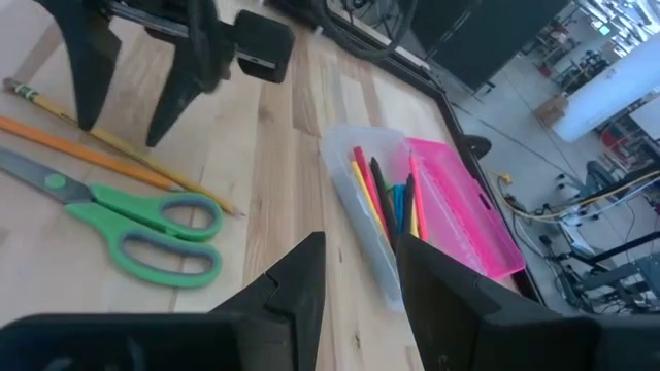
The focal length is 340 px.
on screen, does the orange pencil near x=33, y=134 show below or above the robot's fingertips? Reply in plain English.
In the photo, the orange pencil near x=33, y=134 is above the robot's fingertips.
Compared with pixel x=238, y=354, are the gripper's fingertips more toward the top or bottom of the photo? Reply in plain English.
The gripper's fingertips are closer to the top edge than pixel x=238, y=354.
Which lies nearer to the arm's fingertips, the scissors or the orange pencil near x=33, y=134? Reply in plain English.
Nearer: the scissors
